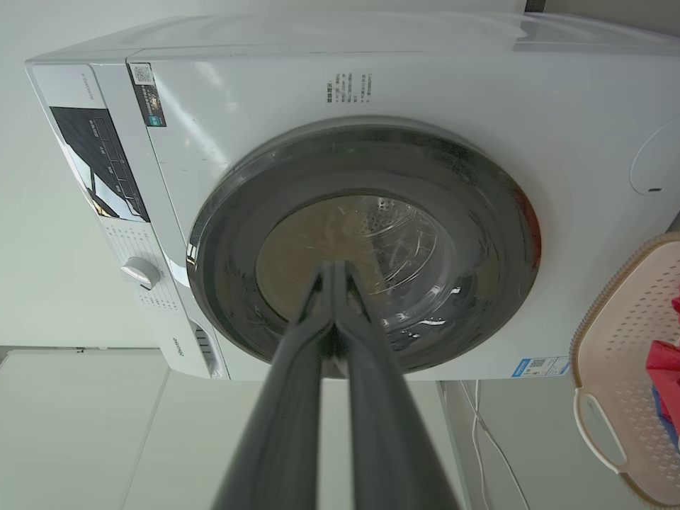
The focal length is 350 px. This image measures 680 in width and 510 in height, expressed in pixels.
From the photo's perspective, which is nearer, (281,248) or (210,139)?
(210,139)

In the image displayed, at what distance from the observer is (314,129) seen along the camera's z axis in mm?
360

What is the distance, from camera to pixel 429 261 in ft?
1.852

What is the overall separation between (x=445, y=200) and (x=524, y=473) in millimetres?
961

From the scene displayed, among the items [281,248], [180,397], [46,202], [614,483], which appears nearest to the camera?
[281,248]

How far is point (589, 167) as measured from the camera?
1.431 ft

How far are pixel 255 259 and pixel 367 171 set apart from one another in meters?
0.210

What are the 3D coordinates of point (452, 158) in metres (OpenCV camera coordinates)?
(0.119, -0.103, 0.375)

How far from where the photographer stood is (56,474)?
115.5 cm

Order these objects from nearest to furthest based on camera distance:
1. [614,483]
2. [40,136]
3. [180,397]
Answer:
[614,483], [40,136], [180,397]

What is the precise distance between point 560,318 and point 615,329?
0.110 metres

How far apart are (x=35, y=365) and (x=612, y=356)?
83.79 inches

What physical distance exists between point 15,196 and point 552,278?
1.530m

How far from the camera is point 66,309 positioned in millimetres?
1436

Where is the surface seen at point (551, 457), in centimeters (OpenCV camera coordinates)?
(51.6, 49.5, 85.4)

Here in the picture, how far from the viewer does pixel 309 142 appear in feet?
1.166

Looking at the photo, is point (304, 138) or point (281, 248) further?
point (281, 248)

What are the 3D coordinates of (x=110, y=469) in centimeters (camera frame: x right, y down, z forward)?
(-80.3, 75.1, 117.3)

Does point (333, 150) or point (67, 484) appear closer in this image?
point (333, 150)

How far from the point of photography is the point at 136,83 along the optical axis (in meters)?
0.355

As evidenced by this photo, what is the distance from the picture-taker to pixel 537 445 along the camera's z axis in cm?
91.3

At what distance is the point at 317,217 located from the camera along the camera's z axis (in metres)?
0.503

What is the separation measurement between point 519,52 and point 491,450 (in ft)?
4.072
